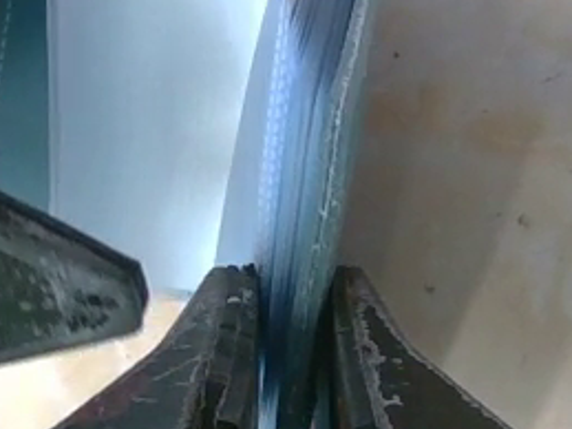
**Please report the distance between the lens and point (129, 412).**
8.9 cm

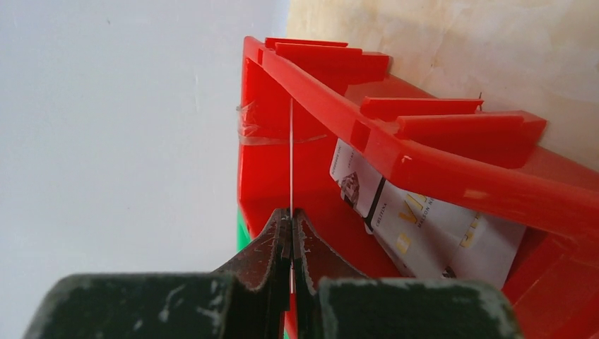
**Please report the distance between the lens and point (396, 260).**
18.0 cm

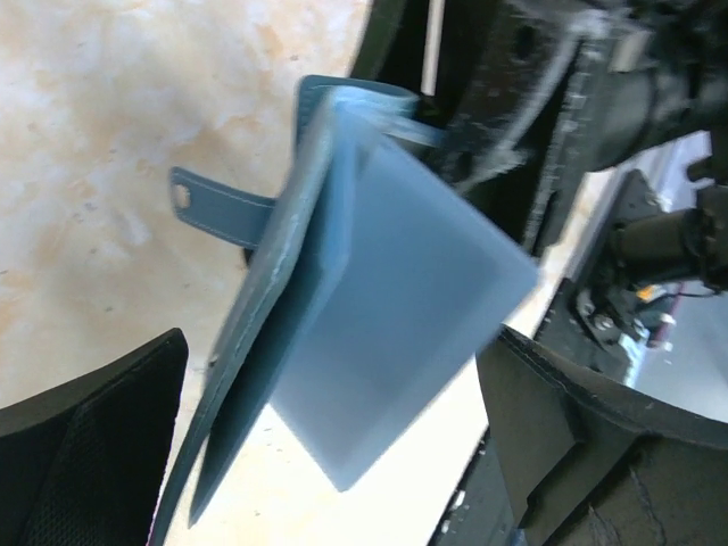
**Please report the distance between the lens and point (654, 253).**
42.8 cm

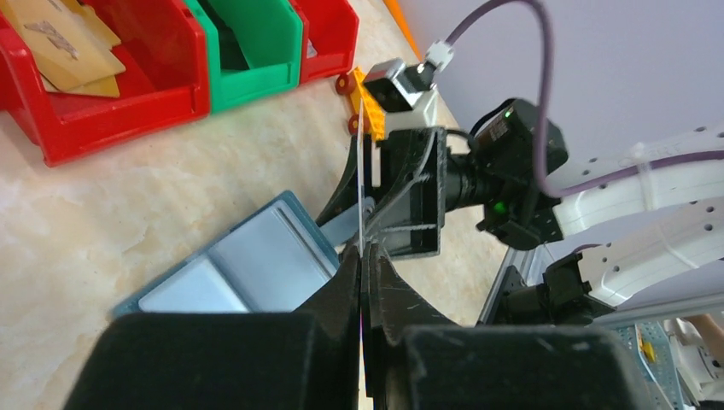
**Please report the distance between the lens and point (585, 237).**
79.3 cm

